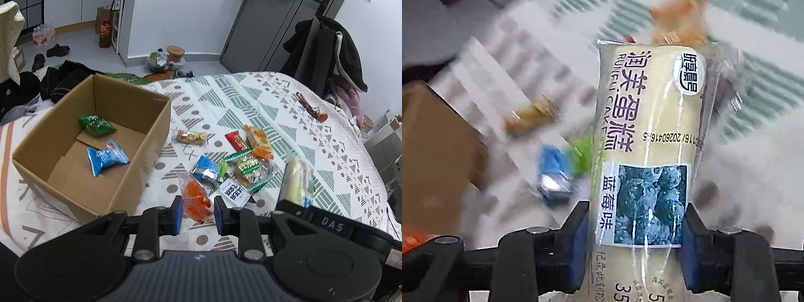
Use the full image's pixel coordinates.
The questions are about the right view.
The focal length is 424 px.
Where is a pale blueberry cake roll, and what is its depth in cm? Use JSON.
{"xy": [644, 155], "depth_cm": 13.3}
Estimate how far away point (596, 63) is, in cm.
36.5
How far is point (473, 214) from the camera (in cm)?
32.4
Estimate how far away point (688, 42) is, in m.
0.288
